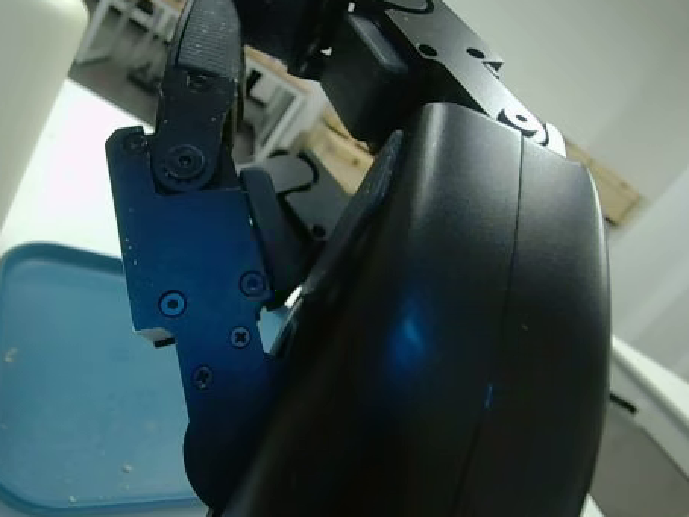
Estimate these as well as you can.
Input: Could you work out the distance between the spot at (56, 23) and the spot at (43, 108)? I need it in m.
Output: 0.041m.
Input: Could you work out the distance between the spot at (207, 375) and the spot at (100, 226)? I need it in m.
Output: 0.326m.
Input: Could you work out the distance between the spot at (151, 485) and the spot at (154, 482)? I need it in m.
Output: 0.002m.
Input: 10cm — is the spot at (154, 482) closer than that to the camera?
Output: No.
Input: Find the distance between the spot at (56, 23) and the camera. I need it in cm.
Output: 15.8cm.
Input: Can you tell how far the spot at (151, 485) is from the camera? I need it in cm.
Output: 21.8cm.
